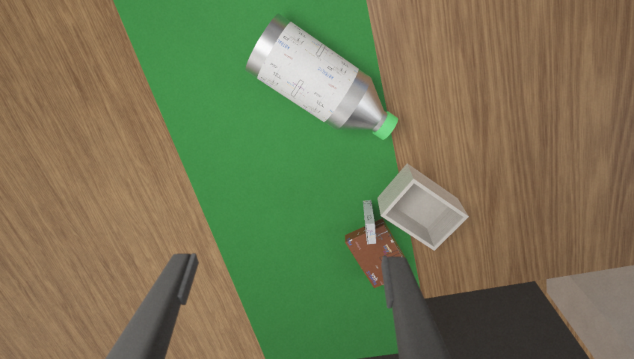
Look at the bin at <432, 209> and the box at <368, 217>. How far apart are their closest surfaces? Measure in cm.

1

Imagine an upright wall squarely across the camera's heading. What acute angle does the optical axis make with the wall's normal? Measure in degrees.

66

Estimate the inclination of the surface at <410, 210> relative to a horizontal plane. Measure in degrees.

0

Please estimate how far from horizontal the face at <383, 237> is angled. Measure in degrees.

0

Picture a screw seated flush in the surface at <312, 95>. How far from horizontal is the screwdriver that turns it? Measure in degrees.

73

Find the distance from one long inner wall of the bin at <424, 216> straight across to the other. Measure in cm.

5

